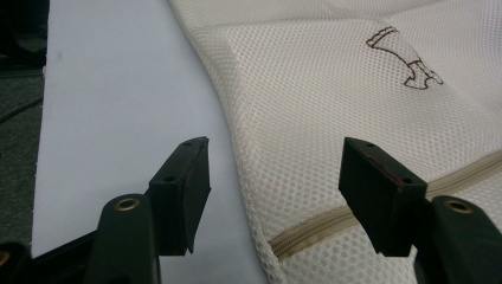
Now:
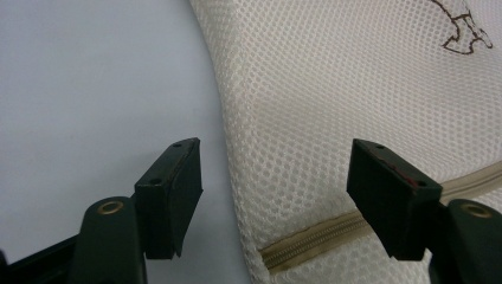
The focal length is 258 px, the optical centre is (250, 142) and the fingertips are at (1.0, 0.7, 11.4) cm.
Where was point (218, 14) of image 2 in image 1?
[225, 68]
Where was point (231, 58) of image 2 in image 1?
[237, 98]
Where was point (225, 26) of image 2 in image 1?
[231, 76]
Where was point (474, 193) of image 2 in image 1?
[447, 192]
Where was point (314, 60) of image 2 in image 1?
[301, 99]
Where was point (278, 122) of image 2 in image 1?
[277, 143]
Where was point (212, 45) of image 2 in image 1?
[221, 90]
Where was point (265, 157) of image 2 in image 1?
[268, 168]
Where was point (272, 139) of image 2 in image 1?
[273, 155]
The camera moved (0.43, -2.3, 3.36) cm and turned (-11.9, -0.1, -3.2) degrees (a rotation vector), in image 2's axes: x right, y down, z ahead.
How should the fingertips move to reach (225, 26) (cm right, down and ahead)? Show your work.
Match in image 1: (231, 76)
Lens distortion: small, but the parallax is too slight for a reliable depth
Depth by eye ≈ 14.3 cm
Right of the camera = (x - centre x) * depth / focal length = (225 - 250) * 14.3 / 258 = -1.4 cm
Down from the camera = (y - centre y) * depth / focal length = (26 - 142) * 14.3 / 258 = -6.4 cm
Offset = (right, down, depth) - fingertips = (-1.4, -6.4, 14.3) - (1.0, 0.7, 11.4) = (-2.4, -7.1, 2.9) cm
Would the fingertips close on that exact spot? no
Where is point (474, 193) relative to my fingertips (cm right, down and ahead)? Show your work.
Match in image 1: (447, 192)
Lens distortion: small
Corrected for the turn = (447, 192) rotated by (11.9, 0.1, 3.2) degrees = (442, 149)
Shift in y = 149 - 193 = -44 px
Pixels from centre = 149 - 142 = 7 px
Depth = (focal length * move down - pixels from centre * move ahead) / shift = (258 * (-2.3) - 7 * 3.36) / (-44) = (-593.4 - 23.52) / (-44) = -616.92 / (-44) = 14.0 cm
Right of the camera = (x - centre x) * depth / focal length = (474 - 250) * 14.0 / 258 = 12.2 cm
Down from the camera = (y - centre y) * depth / focal length = (193 - 142) * 14.0 / 258 = 2.8 cm
Offset = (right, down, depth) - fingertips = (12.2, 2.8, 14.0) - (1.0, 0.7, 11.4) = (11.2, 2.1, 2.6) cm
Would the fingertips close on that exact spot? no
